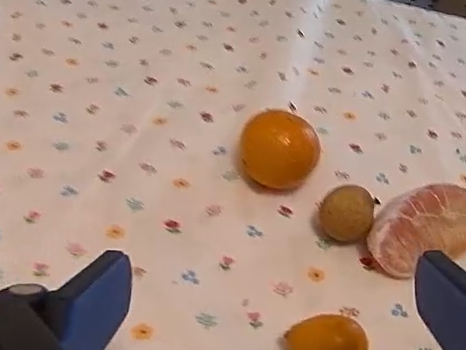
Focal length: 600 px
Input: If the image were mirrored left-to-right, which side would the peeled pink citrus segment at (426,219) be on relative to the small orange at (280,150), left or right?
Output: left
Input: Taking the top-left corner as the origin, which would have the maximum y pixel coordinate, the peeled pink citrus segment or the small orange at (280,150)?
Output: the peeled pink citrus segment
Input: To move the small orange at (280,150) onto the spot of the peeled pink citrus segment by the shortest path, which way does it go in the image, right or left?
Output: right
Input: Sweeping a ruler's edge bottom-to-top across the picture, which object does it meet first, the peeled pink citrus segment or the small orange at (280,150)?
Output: the peeled pink citrus segment
